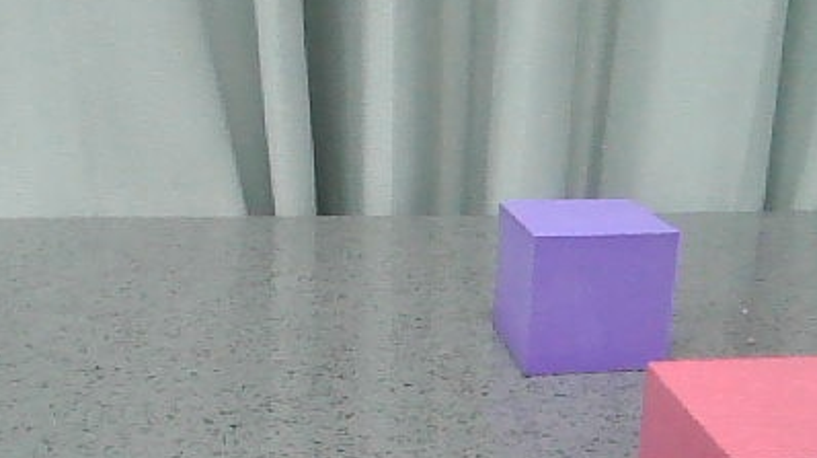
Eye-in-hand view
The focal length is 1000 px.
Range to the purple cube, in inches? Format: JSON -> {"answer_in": 15.7}
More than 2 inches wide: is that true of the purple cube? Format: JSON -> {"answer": true}
